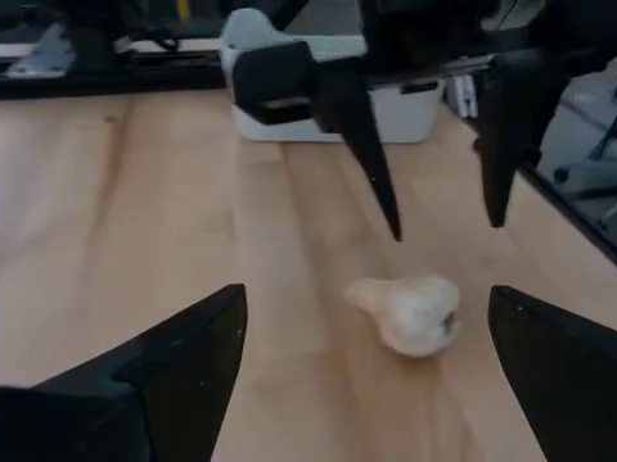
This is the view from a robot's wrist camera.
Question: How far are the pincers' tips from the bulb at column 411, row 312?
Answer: That's about 9.9 centimeters.

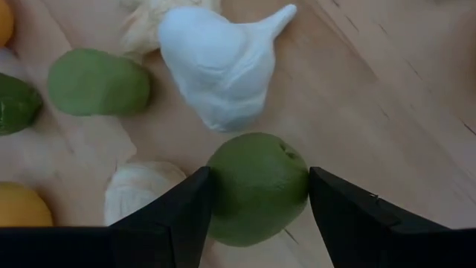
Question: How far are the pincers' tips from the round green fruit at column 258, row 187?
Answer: That's about 1.6 centimeters.

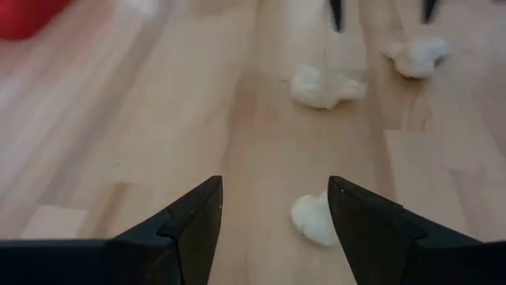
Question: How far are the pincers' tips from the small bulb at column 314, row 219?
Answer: That's about 9.7 centimeters.

